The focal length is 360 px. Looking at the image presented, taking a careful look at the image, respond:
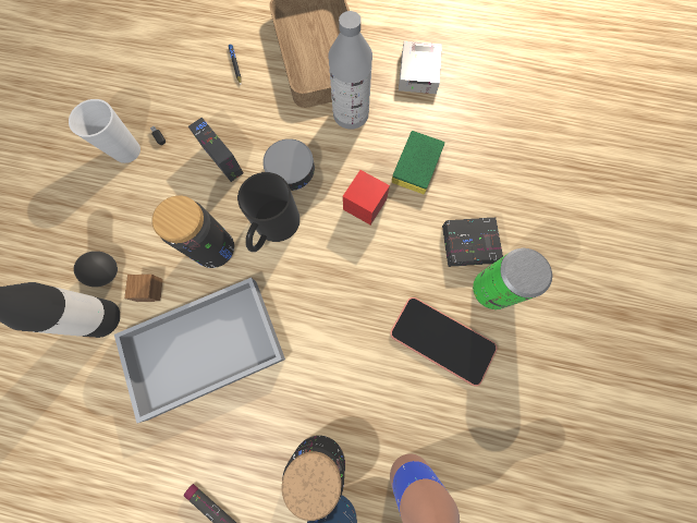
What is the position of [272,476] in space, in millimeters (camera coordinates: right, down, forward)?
(-108, 306, 517)

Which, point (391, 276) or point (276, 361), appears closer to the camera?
point (276, 361)

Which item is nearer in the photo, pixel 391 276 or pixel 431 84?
pixel 391 276

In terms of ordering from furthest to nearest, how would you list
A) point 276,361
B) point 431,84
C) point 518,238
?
point 431,84 → point 518,238 → point 276,361

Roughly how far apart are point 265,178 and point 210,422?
37.2cm

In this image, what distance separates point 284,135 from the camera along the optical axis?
0.663 m

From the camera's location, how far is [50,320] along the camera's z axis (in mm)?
452

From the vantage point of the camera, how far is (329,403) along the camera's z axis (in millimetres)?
542

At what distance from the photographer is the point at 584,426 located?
0.529 meters

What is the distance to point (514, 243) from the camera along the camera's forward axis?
1.980 ft

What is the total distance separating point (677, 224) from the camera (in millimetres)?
608

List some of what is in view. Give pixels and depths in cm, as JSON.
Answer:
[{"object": "can", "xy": [290, 162], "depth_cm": 60.9}, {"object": "jar", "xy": [193, 231], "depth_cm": 46.8}, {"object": "tray", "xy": [307, 45], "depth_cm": 71.2}]

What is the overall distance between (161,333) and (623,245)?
2.492ft

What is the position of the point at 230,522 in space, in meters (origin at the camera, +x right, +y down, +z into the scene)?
(-0.159, 0.352, 0.491)

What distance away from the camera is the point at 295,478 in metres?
0.425

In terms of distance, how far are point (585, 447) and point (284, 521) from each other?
0.438 metres

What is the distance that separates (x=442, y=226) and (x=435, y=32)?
1.347ft

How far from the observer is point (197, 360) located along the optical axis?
1.830 feet
